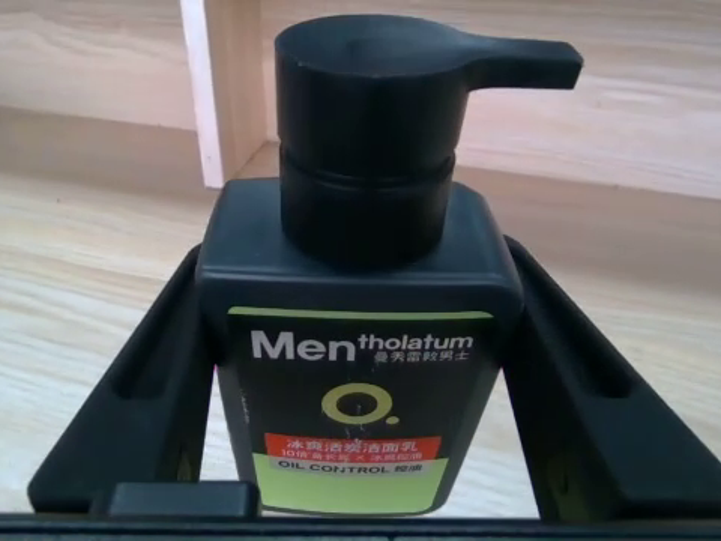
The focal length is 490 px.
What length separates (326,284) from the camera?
0.285 ft

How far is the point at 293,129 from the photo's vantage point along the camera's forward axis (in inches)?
3.12

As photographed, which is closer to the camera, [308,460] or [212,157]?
[308,460]

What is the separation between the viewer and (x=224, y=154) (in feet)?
1.238

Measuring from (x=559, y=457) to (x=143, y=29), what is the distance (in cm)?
45.3

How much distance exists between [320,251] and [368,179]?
0.056 feet

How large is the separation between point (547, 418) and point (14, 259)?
0.347 meters

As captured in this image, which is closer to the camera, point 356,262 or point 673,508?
point 673,508

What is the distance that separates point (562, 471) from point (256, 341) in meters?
0.057

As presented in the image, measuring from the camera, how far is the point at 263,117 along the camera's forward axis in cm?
43.7

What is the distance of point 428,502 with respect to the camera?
0.131 metres

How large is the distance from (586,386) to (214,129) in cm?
33.6

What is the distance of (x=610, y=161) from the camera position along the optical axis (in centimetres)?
40.8

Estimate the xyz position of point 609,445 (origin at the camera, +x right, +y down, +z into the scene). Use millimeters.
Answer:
(35, 25, 72)

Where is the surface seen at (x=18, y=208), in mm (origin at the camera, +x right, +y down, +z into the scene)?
(-264, -48, 358)

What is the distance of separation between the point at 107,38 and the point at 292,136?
0.436 meters

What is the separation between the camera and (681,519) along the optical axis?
0.216 ft

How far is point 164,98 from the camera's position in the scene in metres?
0.446

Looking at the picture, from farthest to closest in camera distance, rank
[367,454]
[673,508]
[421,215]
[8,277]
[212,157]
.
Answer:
[212,157]
[8,277]
[367,454]
[421,215]
[673,508]

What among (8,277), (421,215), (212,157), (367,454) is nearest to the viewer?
(421,215)

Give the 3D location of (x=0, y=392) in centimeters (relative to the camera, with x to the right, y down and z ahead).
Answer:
(-18.0, 6.1, 23.1)

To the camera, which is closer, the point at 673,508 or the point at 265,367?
the point at 673,508

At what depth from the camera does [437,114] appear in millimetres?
77
